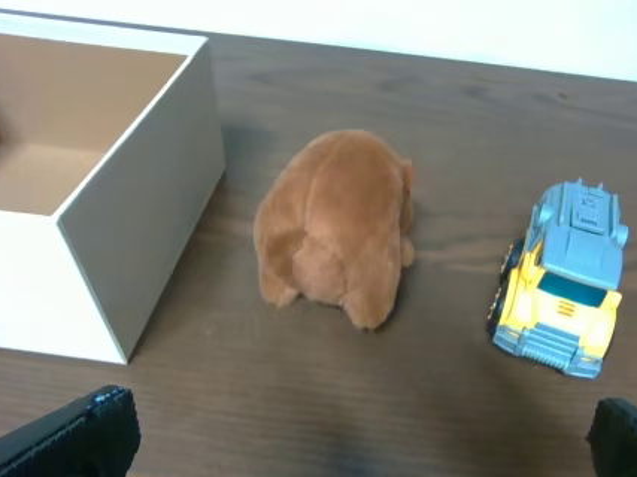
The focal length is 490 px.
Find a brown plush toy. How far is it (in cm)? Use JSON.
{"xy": [336, 210], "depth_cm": 24.3}
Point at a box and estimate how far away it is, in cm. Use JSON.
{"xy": [57, 158], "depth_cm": 37.1}
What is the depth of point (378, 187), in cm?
25.5
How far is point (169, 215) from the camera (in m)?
0.28
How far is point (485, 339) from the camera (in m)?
0.29
